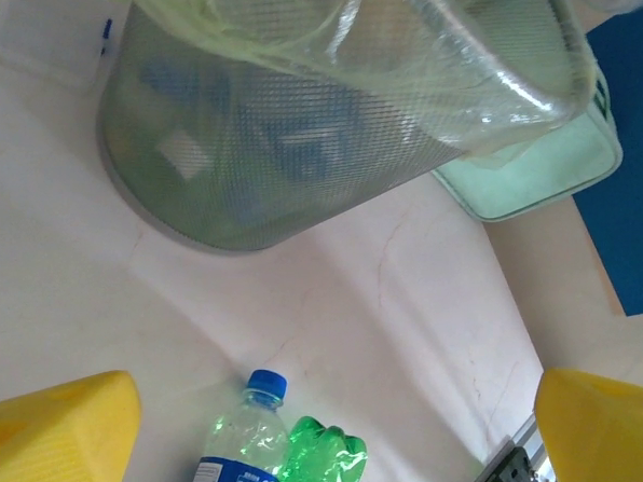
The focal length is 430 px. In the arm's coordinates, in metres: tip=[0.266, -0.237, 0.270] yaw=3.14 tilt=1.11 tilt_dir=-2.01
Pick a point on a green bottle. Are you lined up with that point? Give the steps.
Green bottle: at (324, 462)
Spot straight below the gripper: (79, 441)
Error right in the image: about 0.150 m
Error up in the image: about -0.012 m
Image right, in the arm's axes = (cos(yaw), sin(yaw)) = (cos(3.14), sin(3.14)) = (-1.000, 0.002)
Image up, in the arm's axes = (-sin(yaw), cos(yaw)) = (-0.002, -1.000)
Move = error right * image right + error up * image up = 0.150 * (-1.000, 0.002) + (-0.012) * (-0.002, -1.000) = (-0.150, 0.012) m
Goal = tip + move = (0.266, -0.237) + (-0.150, 0.012) = (0.116, -0.225) m
Distance to move = sqrt((-0.150)^2 + 0.012^2) = 0.150 m
Lined up (within 0.02 m)? 0.150 >= 0.02, so no
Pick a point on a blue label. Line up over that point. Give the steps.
Blue label: at (238, 477)
Spot straight below the gripper: (79, 441)
Error right in the image: about 0.087 m
Error up in the image: about -0.021 m
Image right, in the arm's axes = (cos(yaw), sin(yaw)) = (cos(3.14), sin(3.14)) = (-1.000, 0.002)
Image up, in the arm's axes = (-sin(yaw), cos(yaw)) = (-0.002, -1.000)
Move = error right * image right + error up * image up = 0.087 * (-1.000, 0.002) + (-0.021) * (-0.002, -1.000) = (-0.087, 0.021) m
Goal = tip + move = (0.266, -0.237) + (-0.087, 0.021) = (0.179, -0.216) m
Distance to move = sqrt((-0.087)^2 + 0.021^2) = 0.089 m
Lined up already (within 0.02 m)? 0.089 >= 0.02, so no
